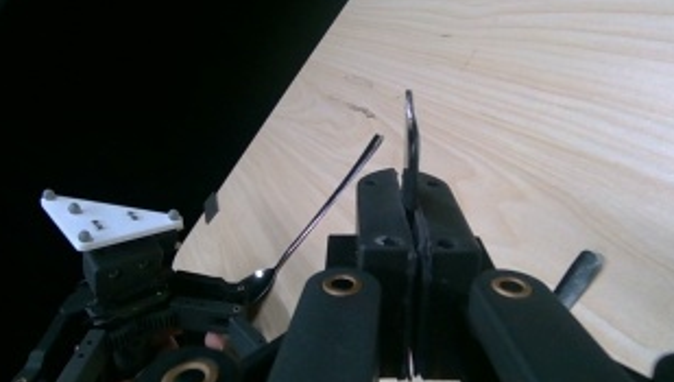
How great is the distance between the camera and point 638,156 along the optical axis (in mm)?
199

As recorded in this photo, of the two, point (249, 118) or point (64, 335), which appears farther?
point (249, 118)

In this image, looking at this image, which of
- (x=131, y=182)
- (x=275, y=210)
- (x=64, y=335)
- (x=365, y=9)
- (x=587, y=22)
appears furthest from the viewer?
(x=131, y=182)

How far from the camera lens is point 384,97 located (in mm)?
381

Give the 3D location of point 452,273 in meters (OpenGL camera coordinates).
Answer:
(0.019, -0.014, -0.078)

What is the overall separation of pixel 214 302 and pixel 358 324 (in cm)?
28.6

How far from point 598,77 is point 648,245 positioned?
95 mm

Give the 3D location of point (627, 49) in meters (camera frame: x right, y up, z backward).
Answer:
(0.144, 0.071, -0.228)

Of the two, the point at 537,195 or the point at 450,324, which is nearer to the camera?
the point at 450,324

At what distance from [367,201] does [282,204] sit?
12.96 inches

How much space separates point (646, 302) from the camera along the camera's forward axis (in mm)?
172

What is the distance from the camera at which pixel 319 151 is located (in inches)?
16.56

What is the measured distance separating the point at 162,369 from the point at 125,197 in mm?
1137

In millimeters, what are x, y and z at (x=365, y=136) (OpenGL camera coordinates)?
(23, 44, -375)

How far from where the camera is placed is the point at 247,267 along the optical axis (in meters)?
0.418

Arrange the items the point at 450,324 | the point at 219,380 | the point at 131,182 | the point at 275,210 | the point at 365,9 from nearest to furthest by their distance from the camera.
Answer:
1. the point at 219,380
2. the point at 450,324
3. the point at 275,210
4. the point at 365,9
5. the point at 131,182

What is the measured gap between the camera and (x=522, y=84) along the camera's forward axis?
0.272 metres

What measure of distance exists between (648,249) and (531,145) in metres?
0.084

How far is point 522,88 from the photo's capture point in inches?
10.62

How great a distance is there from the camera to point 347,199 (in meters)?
0.352

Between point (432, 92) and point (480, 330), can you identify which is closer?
point (480, 330)

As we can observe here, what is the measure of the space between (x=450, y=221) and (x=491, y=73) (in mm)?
235

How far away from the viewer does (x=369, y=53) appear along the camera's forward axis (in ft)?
1.439
